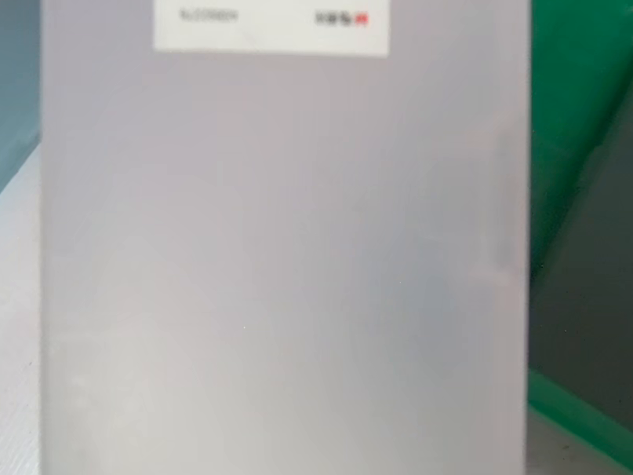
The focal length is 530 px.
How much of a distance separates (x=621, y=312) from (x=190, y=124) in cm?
21.8

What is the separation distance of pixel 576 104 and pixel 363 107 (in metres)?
0.24

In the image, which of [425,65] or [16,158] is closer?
[425,65]

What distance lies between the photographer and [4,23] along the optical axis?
0.869 ft

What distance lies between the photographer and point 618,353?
0.734 ft

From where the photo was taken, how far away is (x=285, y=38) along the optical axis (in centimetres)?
7.9

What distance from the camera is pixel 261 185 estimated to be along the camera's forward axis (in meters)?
0.08

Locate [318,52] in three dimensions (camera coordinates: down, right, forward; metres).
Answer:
(-0.025, 0.000, 0.079)

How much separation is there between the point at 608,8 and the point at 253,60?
0.939ft

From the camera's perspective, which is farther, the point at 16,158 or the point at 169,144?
the point at 16,158

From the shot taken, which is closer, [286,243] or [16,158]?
[286,243]

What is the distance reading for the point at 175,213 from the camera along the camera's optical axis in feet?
0.24

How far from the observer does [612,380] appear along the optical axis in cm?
22.0

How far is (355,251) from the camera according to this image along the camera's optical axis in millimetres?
77

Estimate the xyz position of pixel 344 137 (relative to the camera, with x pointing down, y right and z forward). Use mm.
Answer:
(-13, 4, 79)

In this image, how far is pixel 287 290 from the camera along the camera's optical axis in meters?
0.08

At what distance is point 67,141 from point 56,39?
1.3 centimetres

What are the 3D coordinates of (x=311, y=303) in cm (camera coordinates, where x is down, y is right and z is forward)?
(0.9, -0.1, 7.6)

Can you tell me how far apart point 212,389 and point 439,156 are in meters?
0.05

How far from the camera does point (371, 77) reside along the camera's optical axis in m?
0.08

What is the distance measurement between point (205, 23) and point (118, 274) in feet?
0.12
